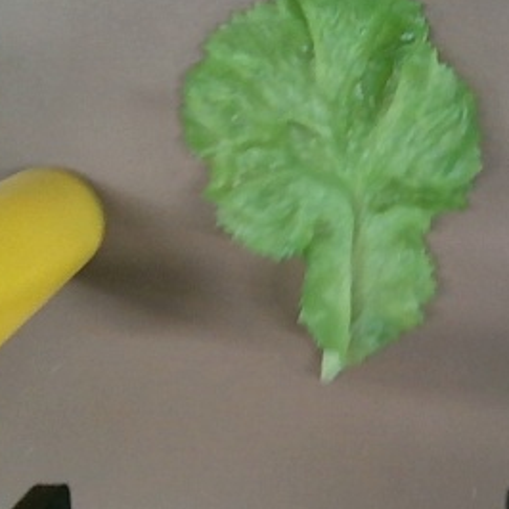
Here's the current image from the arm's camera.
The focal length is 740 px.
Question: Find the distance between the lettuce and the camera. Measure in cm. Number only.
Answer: 30.0

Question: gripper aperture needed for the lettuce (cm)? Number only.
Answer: 11.1

